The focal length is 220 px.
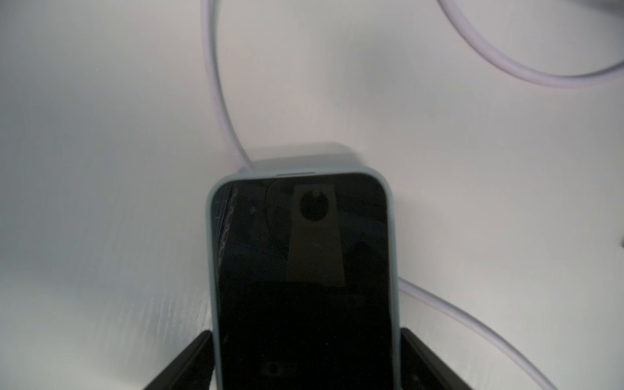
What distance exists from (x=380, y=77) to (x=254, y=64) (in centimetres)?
5.6

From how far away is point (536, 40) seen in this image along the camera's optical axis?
9.6cm

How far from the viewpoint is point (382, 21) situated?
97 mm

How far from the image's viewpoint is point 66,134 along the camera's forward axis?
0.319 feet

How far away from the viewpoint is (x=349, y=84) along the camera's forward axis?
0.097 meters

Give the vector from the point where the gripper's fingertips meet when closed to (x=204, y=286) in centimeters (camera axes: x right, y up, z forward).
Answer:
(-4.4, 1.9, 0.1)

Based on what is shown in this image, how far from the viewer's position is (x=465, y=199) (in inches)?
3.80

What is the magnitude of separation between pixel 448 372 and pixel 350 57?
0.383ft

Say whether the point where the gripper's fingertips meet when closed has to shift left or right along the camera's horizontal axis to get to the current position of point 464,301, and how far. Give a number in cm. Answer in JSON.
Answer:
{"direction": "right", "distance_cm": 7.1}

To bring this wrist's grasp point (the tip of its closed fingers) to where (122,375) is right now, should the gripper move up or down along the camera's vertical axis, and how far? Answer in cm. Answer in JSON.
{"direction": "down", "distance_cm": 1.9}

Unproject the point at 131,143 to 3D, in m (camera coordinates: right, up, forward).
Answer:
(-0.077, 0.027, 0.097)

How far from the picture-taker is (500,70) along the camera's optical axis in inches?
3.80

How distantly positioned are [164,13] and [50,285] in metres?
0.124

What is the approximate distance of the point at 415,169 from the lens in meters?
0.097

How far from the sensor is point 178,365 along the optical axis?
0.069 m

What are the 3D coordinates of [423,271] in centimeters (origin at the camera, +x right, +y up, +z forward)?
(5.3, -2.6, 9.6)

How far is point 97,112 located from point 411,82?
0.140m

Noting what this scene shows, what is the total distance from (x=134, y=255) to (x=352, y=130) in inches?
4.32

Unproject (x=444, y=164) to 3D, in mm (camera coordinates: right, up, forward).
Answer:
(62, 18, 97)

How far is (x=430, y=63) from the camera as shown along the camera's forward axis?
0.097 m

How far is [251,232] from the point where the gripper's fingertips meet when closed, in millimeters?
47

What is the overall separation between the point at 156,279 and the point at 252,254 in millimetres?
43
